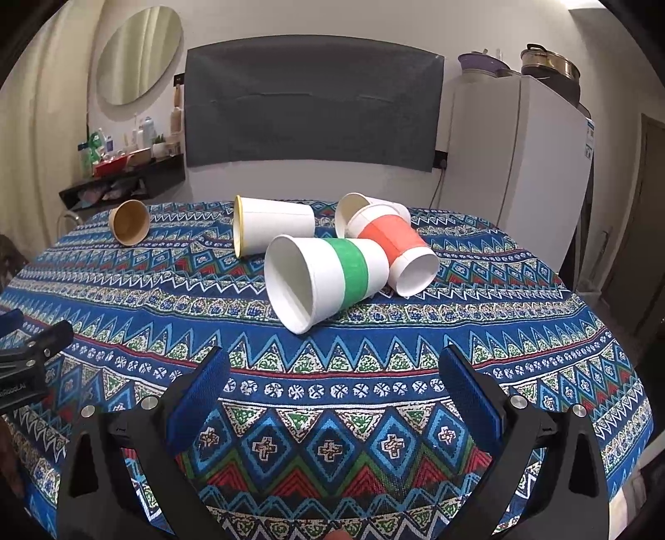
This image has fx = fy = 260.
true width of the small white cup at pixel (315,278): 2.4 inches.
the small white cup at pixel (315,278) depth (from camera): 6.5 inches.
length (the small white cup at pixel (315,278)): 4.1 inches.
